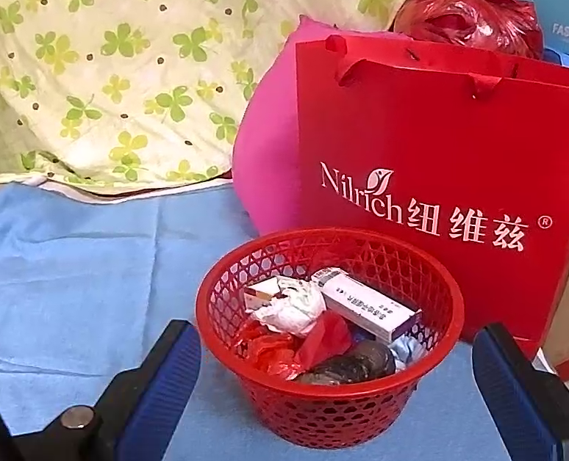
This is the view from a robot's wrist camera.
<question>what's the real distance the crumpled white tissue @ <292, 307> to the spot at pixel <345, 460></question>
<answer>About 159 millimetres</answer>
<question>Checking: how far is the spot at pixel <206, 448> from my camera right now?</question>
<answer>About 409 millimetres</answer>
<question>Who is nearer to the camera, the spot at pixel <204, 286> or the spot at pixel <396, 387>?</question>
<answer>The spot at pixel <396, 387></answer>
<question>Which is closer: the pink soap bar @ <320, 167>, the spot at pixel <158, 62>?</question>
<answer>I can't spot any pink soap bar.</answer>
